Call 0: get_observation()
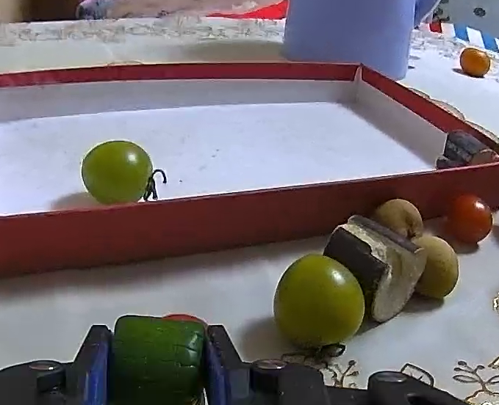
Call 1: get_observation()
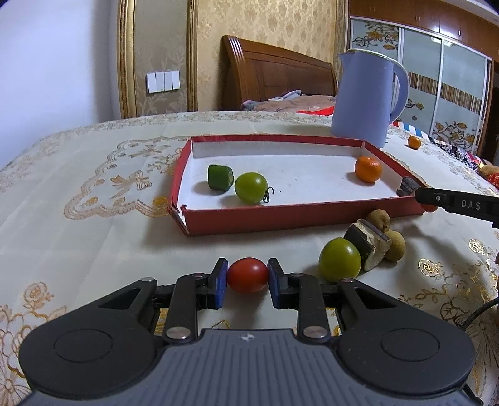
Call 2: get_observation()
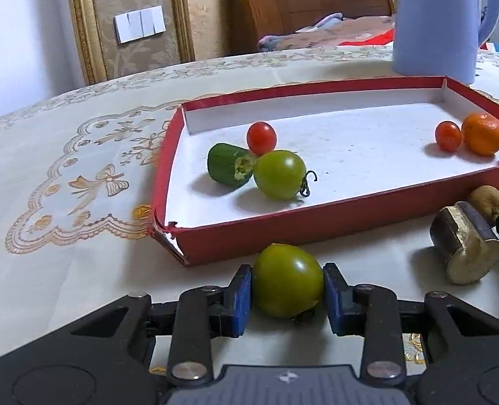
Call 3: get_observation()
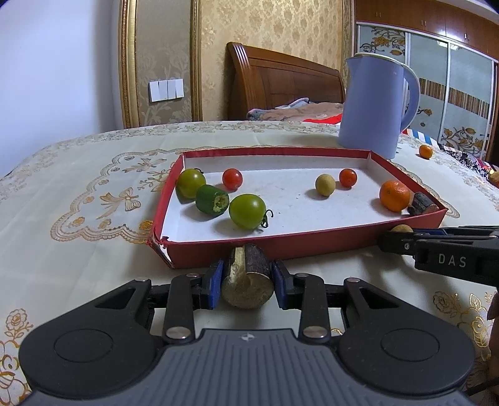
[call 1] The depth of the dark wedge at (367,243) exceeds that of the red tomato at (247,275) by 3.8 cm.
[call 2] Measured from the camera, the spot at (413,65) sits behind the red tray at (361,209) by 26.4 cm.
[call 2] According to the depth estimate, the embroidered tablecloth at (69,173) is 30.8 cm from the camera.
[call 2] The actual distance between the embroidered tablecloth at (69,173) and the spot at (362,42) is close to 120.1 cm.
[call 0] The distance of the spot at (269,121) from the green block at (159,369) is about 30.0 cm.
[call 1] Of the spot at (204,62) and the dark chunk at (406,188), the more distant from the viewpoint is the spot at (204,62).
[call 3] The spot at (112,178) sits 32.3 cm from the camera.
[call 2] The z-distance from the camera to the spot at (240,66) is 56.3 cm.
